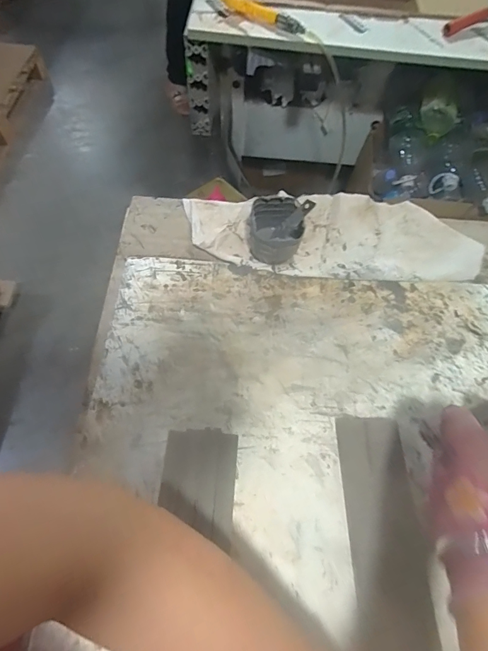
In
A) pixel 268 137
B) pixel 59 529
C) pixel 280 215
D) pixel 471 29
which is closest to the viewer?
pixel 59 529

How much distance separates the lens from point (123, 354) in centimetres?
43.6

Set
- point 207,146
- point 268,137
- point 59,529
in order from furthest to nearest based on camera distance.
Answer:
1. point 207,146
2. point 268,137
3. point 59,529

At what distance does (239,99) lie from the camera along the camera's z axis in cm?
124.7

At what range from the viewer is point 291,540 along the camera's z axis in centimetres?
36.2

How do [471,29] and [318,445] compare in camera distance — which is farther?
[471,29]

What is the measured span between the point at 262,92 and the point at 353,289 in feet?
3.35

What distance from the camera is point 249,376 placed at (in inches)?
17.03

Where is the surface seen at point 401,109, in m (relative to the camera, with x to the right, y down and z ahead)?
(0.466, -0.640, 1.154)

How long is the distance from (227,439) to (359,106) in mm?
1281

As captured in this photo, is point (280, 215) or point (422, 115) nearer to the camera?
point (280, 215)

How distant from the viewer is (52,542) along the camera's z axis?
18.2 centimetres

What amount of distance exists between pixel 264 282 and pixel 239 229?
9.3 cm

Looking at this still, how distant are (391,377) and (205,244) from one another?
0.28 meters

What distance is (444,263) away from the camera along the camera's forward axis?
50.4cm

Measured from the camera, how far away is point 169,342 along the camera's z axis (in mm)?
444

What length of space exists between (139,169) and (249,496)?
193.5cm

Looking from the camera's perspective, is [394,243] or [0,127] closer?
[394,243]

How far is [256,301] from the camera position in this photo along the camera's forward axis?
47.8cm

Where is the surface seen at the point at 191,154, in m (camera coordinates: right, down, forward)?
(-0.258, -0.849, 1.931)

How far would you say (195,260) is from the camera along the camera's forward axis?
0.50 m

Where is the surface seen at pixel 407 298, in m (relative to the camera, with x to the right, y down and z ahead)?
(0.208, -0.035, 0.495)

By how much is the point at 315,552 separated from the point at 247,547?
6.3 cm
